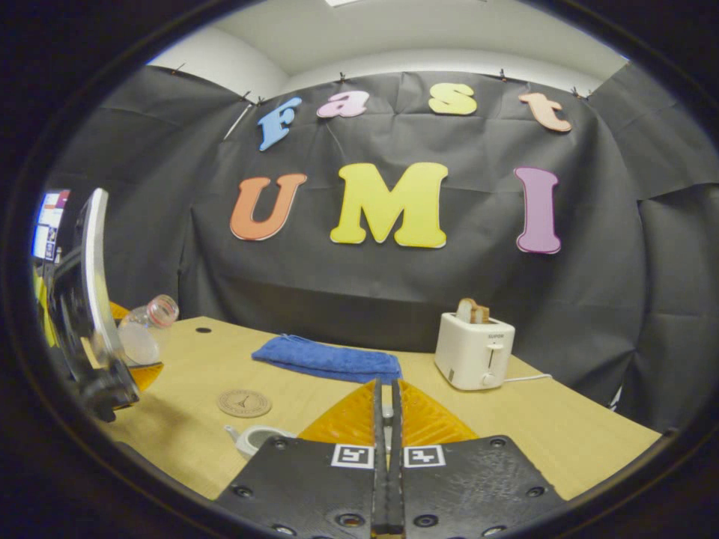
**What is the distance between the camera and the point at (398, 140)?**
From the lens, the point at (398, 140) is about 77.7 centimeters away.

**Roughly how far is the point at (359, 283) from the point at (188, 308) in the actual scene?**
The vector from the point at (359, 283) to the point at (188, 308) has a length of 83.4 centimeters.

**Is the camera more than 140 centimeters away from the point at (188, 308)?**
No.

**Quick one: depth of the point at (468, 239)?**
The estimated depth of the point at (468, 239) from the camera is 67.6 centimeters.

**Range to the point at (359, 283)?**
In camera coordinates, the point at (359, 283) has a depth of 77.3 centimeters.

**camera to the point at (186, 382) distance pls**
The camera sees the point at (186, 382) at a depth of 35.2 centimeters.

